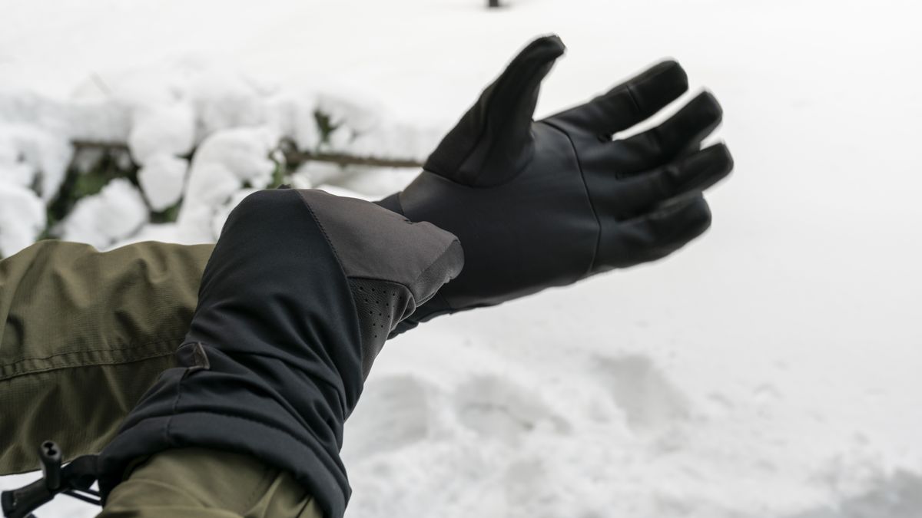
the glove seam @ (587, 196) length estimate = 97 mm.
the black glove @ (564, 183) camera distance = 725 mm.
the glove finger @ (497, 120) real-world length = 109 mm.
closest between the glove seam @ (587, 196) and the twig @ (286, 151) = The glove seam.
depth reading for the glove finger @ (497, 120) = 690 mm.
